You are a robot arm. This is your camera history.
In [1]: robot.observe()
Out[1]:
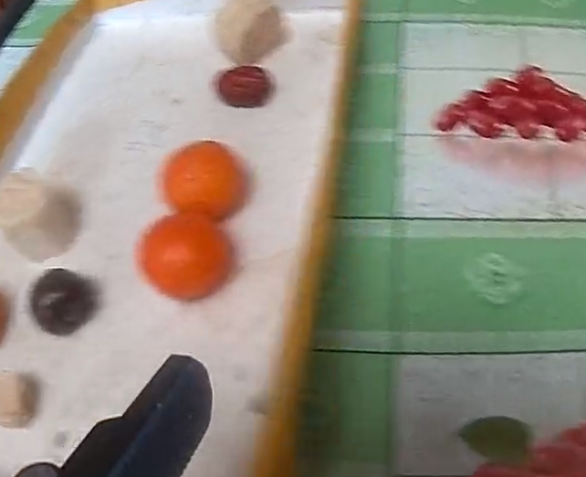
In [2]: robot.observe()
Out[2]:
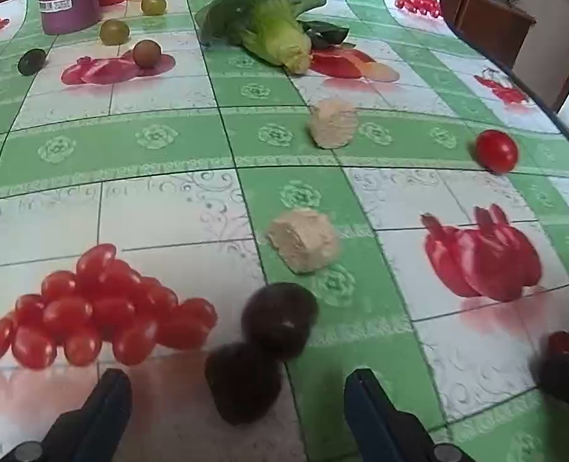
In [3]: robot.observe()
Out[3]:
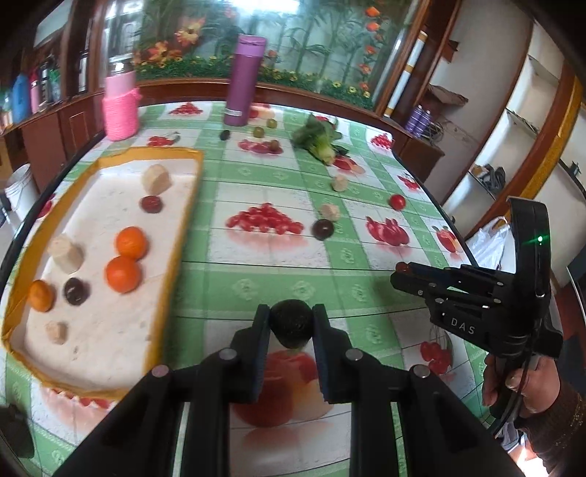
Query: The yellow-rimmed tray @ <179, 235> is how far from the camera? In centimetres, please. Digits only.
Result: 16.9
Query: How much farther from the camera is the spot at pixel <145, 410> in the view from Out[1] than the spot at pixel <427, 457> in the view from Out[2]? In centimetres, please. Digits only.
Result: 2.5
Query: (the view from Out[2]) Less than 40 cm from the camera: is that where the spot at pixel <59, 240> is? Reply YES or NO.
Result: YES
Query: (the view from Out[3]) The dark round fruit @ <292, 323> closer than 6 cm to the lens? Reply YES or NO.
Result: NO
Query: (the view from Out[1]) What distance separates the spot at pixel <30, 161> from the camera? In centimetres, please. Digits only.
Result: 28.5
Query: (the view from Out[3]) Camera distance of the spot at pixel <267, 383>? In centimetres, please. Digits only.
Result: 15.7
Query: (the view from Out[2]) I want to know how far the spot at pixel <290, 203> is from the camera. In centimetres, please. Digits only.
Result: 18.6
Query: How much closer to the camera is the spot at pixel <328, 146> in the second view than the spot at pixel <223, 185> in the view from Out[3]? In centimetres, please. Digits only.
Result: 7.9
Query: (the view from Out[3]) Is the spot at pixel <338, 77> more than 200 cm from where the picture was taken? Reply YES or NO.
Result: NO
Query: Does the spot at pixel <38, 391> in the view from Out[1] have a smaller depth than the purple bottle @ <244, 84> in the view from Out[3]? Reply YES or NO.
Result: YES
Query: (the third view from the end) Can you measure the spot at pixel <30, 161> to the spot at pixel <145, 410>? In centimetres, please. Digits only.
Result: 23.5
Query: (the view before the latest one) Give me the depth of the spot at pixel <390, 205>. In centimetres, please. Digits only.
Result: 19.9
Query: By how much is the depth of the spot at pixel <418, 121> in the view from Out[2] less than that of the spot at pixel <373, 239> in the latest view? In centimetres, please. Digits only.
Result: 4.5
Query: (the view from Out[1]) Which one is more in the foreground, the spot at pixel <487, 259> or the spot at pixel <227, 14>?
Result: spot at pixel <487, 259>
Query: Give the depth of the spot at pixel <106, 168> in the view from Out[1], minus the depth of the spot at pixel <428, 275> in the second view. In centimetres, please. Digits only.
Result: 9.9
